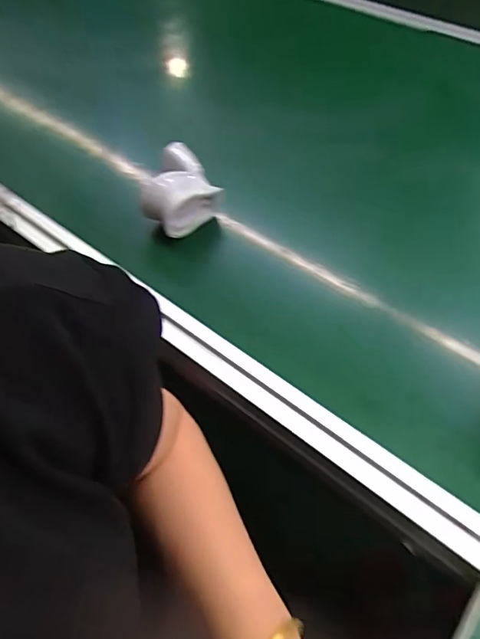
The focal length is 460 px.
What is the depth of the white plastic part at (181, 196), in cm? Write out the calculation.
Opposite edges: (163, 151), (217, 210)
True size: about 10.3 cm
Size in pixels = sqrt((217 - 163)^2 + (210 - 151)^2) = 80 px
Depth = focal length * true size / size in pixels = 460 * 10.3 / 80 = 59.2 cm
